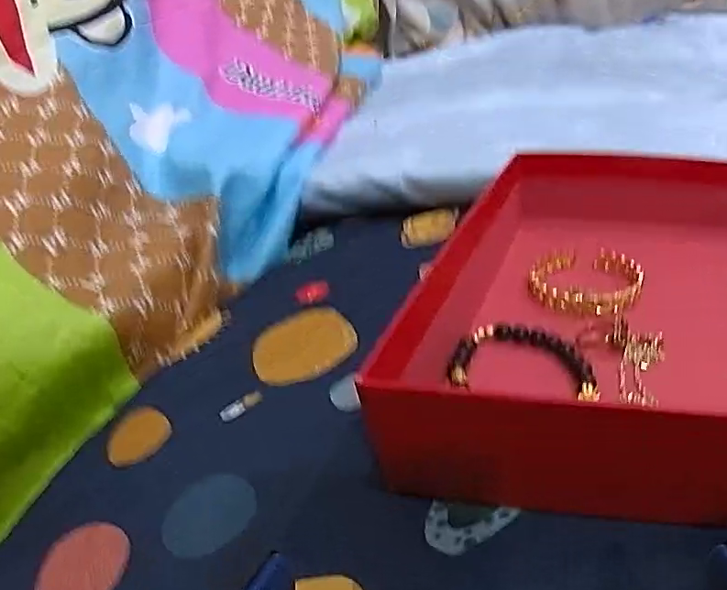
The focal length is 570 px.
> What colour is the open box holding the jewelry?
Red
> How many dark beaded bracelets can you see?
I can see one dark beaded bracelet.
> Tell me the distance between the camera and the surface at (x=534, y=356). No need to be exact.
23 cm
> Depth estimate for the shallow red tray at (x=716, y=469), please. No need to be exact.
12 cm
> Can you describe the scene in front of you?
I see an open box holding a few pieces of jewelry, including a gold open cuff and a dark beaded bracelet. It sits on dark blue fabric with colorful rounded shapes. Behind it are a pale blue cushion or folded cloth and a brightly patterned fabric.
